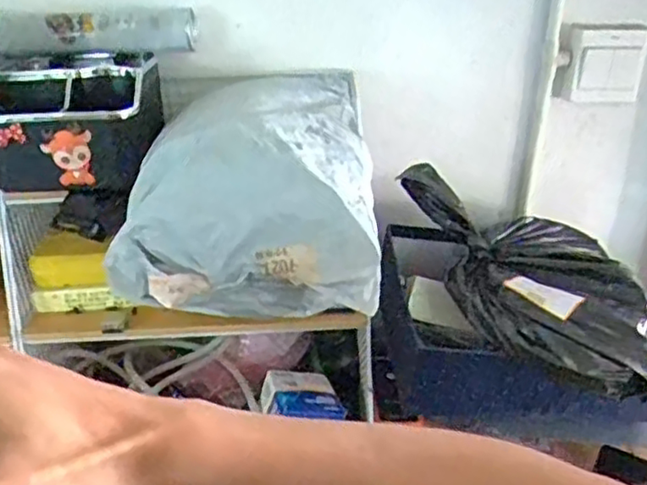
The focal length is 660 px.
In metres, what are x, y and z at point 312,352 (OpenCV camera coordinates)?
(-0.014, 0.150, 0.909)

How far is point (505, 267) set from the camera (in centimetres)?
75.8

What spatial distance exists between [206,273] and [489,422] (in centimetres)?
39.0

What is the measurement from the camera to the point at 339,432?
0.33 metres

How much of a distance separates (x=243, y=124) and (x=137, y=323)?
0.27 metres

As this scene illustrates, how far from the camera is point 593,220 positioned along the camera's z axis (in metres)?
0.90

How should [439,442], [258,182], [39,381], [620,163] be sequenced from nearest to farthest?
[39,381] < [439,442] < [258,182] < [620,163]

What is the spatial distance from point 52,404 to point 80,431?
0.051ft

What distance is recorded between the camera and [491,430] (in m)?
0.77

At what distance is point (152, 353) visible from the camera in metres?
0.96

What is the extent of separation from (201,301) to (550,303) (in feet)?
1.20

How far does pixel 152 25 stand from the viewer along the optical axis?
749mm

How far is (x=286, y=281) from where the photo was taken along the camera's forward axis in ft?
1.92

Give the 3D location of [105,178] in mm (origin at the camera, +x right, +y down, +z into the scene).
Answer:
(-221, -65, 674)

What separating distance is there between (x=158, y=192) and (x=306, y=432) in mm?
331

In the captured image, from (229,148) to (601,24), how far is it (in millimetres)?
457

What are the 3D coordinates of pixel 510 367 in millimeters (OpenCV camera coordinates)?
(191, 128, 681)

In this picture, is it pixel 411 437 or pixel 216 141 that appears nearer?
pixel 411 437

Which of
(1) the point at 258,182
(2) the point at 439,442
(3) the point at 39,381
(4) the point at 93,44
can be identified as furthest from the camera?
(4) the point at 93,44

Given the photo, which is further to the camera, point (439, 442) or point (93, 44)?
point (93, 44)

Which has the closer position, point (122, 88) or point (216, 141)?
point (216, 141)

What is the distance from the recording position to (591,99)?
850mm

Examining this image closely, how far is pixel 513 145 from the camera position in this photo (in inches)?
36.07
